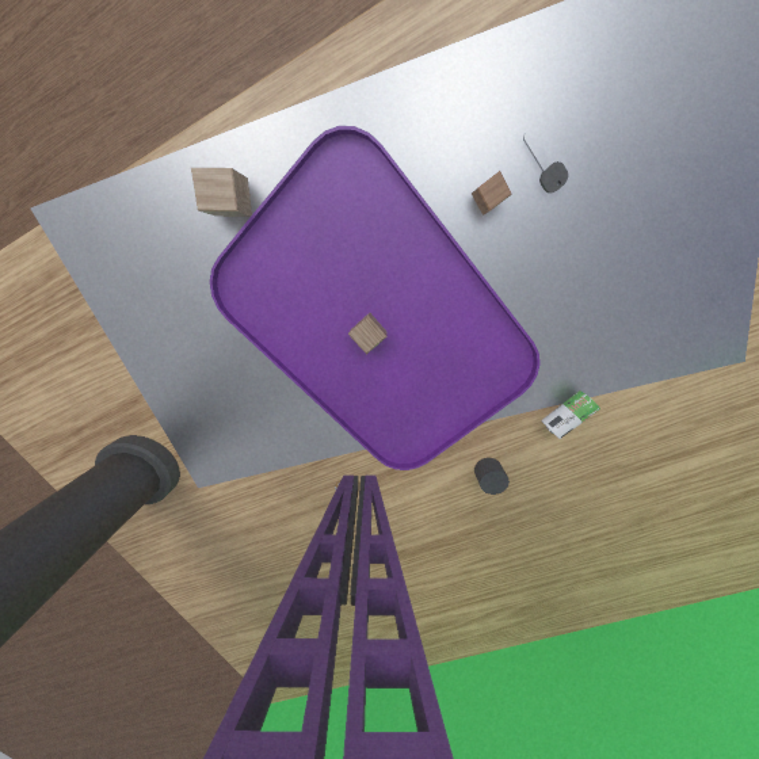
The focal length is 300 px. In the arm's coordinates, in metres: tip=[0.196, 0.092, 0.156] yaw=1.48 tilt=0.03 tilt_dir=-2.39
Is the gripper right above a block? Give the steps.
Block: pixel (367, 334)
Spot straight below the gripper: (378, 343)
Gap right in the picture ~ -0.008 m
Gap up in the picture ~ 0.015 m
Picture right, in the arm's axes = (cos(yaw), sin(yaw)) = (cos(1.48), sin(1.48)) = (0.091, 0.996)
Picture up, in the arm's axes = (-sin(yaw), cos(yaw)) = (-0.996, 0.091)
Move = gap right * picture right + gap up * picture up = -0.008 * (0.091, 0.996) + 0.015 * (-0.996, 0.091) = (-0.016, -0.007) m
Target = tip + move = (0.196, 0.092) + (-0.016, -0.007) = (0.180, 0.085) m
Distance to move = sqrt((-0.016)**2 + (-0.007)**2) = 0.017 m
Lined up (within 0.02 m)? 0.017 < 0.02, so yes
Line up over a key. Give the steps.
Key: pixel (548, 168)
Spot straight below the gripper: (378, 343)
Gap right in the picture ~ 0.143 m
Gap up in the picture ~ 0.153 m
Picture right, in the arm's axes = (cos(yaw), sin(yaw)) = (cos(1.48), sin(1.48)) = (0.091, 0.996)
Picture up, in the arm's axes = (-sin(yaw), cos(yaw)) = (-0.996, 0.091)
Move = gap right * picture right + gap up * picture up = 0.143 * (0.091, 0.996) + 0.153 * (-0.996, 0.091) = (-0.139, 0.156) m
Target = tip + move = (0.196, 0.092) + (-0.139, 0.156) = (0.057, 0.248) m
Distance to move = sqrt((-0.139)**2 + 0.156**2) = 0.209 m
Lined up to begin with (within 0.02 m)? 0.209 >= 0.02, so no
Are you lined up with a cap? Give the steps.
Cap: pixel (491, 476)
Spot straight below the gripper: (378, 343)
Gap right in the picture ~ 0.128 m
Gap up in the picture ~ -0.145 m
Picture right, in the arm's axes = (cos(yaw), sin(yaw)) = (cos(1.48), sin(1.48)) = (0.091, 0.996)
Picture up, in the arm's axes = (-sin(yaw), cos(yaw)) = (-0.996, 0.091)
Move = gap right * picture right + gap up * picture up = 0.128 * (0.091, 0.996) + (-0.145) * (-0.996, 0.091) = (0.156, 0.114) m
Target = tip + move = (0.196, 0.092) + (0.156, 0.114) = (0.352, 0.206) m
Distance to move = sqrt(0.156**2 + 0.114**2) = 0.193 m
Lined up (within 0.02 m)? 0.193 >= 0.02, so no
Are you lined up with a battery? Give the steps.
Battery: pixel (571, 414)
Spot straight below the gripper: (378, 343)
Gap right in the picture ~ 0.200 m
Gap up in the picture ~ -0.067 m
Picture right, in the arm's axes = (cos(yaw), sin(yaw)) = (cos(1.48), sin(1.48)) = (0.091, 0.996)
Picture up, in the arm's axes = (-sin(yaw), cos(yaw)) = (-0.996, 0.091)
Move = gap right * picture right + gap up * picture up = 0.200 * (0.091, 0.996) + (-0.067) * (-0.996, 0.091) = (0.085, 0.193) m
Target = tip + move = (0.196, 0.092) + (0.085, 0.193) = (0.281, 0.285) m
Distance to move = sqrt(0.085**2 + 0.193**2) = 0.211 m
Lined up (within 0.02 m)? 0.211 >= 0.02, so no
